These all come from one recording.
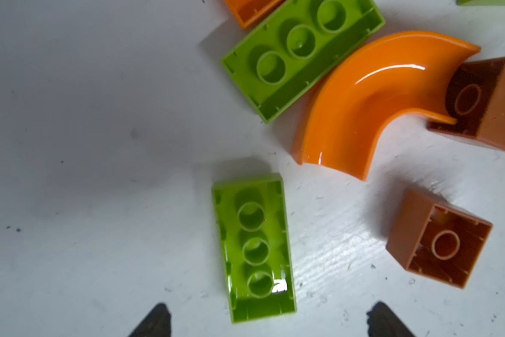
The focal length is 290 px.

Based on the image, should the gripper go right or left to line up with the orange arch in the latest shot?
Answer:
Right
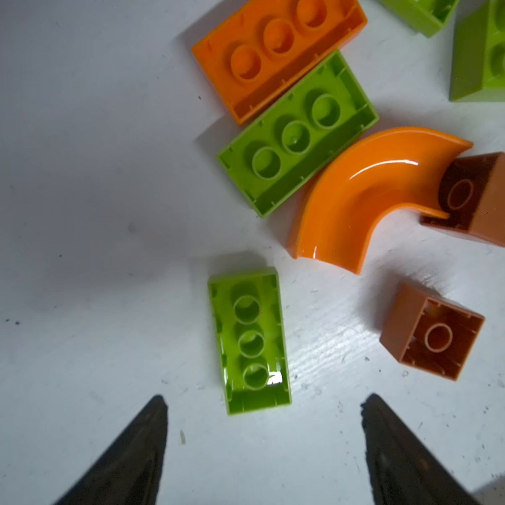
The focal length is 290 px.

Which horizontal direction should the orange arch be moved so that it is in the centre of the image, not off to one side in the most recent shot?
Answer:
Left
